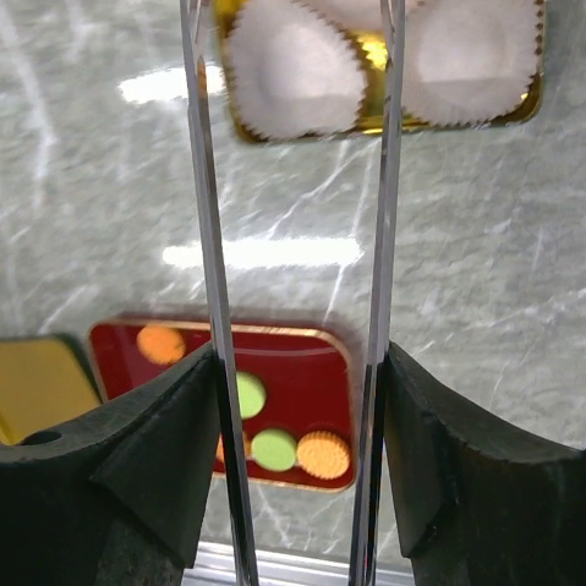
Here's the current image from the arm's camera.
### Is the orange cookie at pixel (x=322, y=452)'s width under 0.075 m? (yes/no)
Yes.

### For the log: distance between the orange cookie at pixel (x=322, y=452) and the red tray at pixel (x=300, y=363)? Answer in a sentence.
The vector from the orange cookie at pixel (x=322, y=452) to the red tray at pixel (x=300, y=363) has a length of 0.086 m.

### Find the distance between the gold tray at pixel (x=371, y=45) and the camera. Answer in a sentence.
As far as I can tell, the gold tray at pixel (x=371, y=45) is 0.266 m from the camera.

